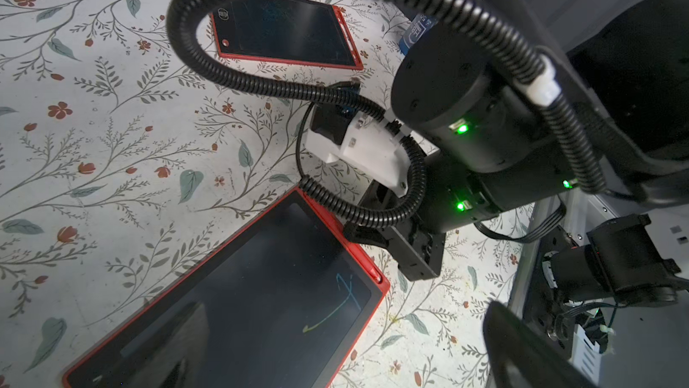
To aim the arm at the red-framed tablet seen at <274, 28>, jog it 102 mm to the left and 51 mm up.
For the fingertips to be even with the red-framed tablet seen at <274, 28>, the arm must advance 393 mm.
